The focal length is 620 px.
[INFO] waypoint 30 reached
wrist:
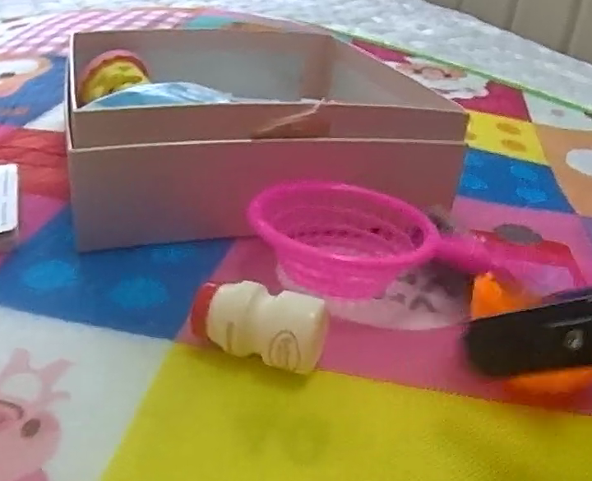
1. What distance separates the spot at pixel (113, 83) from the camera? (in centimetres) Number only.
38.0
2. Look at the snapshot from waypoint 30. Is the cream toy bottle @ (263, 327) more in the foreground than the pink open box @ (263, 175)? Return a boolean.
True
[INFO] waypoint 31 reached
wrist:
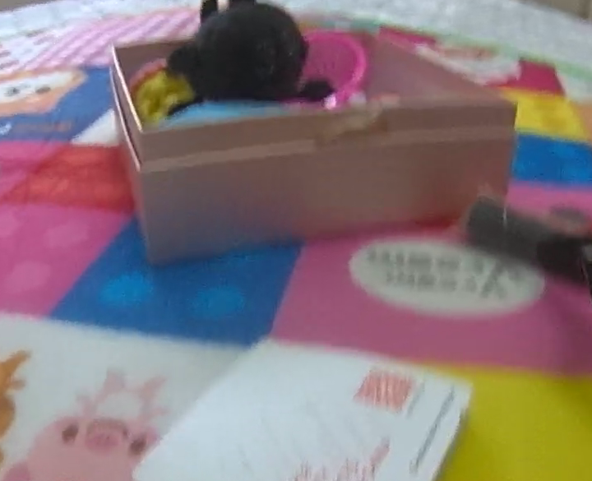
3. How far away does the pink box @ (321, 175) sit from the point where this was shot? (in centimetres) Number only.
28.4
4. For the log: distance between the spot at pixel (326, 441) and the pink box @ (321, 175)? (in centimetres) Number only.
14.5
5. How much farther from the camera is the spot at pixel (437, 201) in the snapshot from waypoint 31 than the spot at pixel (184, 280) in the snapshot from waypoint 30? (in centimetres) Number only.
6.0
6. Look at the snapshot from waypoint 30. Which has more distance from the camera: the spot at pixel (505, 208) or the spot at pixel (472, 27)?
spot at pixel (472, 27)
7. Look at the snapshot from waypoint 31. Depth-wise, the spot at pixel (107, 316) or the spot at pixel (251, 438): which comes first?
spot at pixel (251, 438)
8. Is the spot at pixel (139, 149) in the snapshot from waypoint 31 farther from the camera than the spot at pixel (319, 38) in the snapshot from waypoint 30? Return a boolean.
False
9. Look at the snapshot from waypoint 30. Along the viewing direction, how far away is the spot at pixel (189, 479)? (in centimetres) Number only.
16.0
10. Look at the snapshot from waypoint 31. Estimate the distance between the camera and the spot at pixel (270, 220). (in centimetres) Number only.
28.8
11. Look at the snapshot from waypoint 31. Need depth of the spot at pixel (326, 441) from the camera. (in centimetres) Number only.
16.7
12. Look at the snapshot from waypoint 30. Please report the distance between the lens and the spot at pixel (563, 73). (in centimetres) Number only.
92.4
